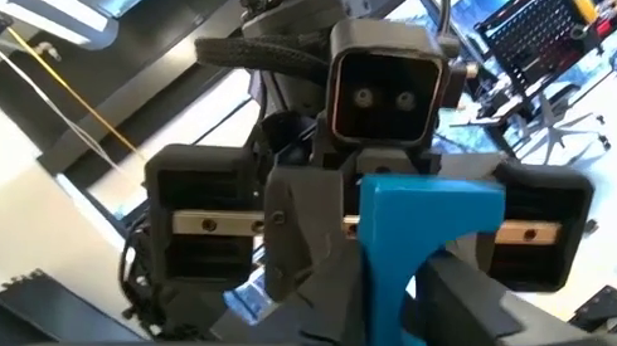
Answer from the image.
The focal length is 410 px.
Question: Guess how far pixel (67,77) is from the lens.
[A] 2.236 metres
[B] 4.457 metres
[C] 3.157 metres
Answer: C

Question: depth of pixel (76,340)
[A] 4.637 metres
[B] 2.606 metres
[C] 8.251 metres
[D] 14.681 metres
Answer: B

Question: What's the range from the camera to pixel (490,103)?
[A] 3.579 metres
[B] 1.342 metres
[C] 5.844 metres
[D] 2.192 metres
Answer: D

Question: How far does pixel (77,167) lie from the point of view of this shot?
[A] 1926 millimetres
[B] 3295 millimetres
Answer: B

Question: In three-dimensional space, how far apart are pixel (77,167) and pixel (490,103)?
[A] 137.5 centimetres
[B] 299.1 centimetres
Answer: B

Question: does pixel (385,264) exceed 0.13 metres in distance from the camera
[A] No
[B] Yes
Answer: A

